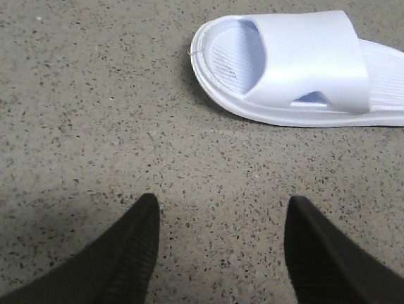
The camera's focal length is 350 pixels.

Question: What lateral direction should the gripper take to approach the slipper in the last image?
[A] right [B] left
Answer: [A]

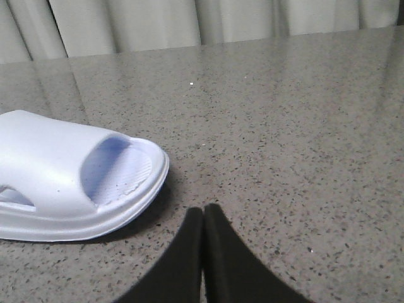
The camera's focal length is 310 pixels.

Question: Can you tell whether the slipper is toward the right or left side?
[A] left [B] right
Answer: [A]

